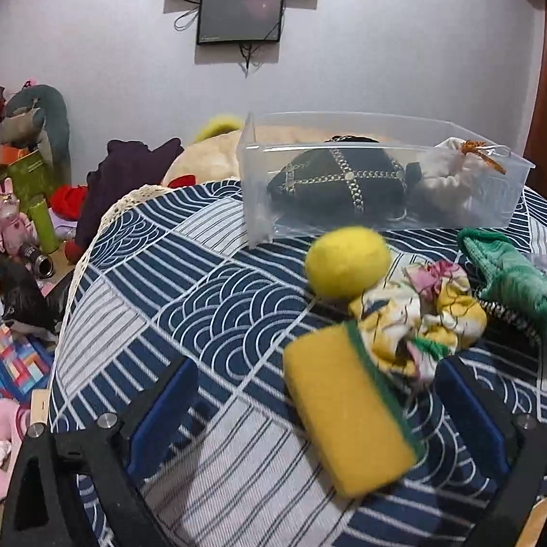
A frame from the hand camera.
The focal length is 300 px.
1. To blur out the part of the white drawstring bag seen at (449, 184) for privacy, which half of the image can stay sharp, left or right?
left
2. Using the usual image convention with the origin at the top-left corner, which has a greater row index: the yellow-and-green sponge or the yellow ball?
the yellow-and-green sponge
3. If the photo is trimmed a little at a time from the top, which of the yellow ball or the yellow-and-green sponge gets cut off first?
the yellow ball
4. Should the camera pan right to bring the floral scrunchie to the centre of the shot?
yes
